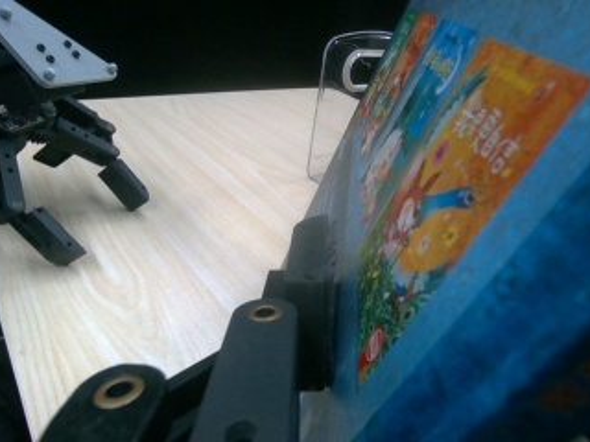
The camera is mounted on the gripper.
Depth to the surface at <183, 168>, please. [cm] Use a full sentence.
The surface at <183, 168> sits 42.4 cm from the camera.

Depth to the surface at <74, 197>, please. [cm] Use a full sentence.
The surface at <74, 197> sits 35.6 cm from the camera.

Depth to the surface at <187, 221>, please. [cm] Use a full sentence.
The surface at <187, 221> sits 34.5 cm from the camera.

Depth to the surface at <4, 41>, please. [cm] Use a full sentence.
The surface at <4, 41> sits 22.4 cm from the camera.

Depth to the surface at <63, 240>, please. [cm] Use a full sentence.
The surface at <63, 240> sits 26.1 cm from the camera.

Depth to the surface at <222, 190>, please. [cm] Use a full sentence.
The surface at <222, 190> sits 39.5 cm from the camera.

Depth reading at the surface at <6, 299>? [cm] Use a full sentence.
From where the picture was taken, the surface at <6, 299> is about 25.4 cm away.

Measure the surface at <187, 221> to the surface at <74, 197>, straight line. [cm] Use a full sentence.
Going straight from the surface at <187, 221> to the surface at <74, 197> covers 10.0 cm.

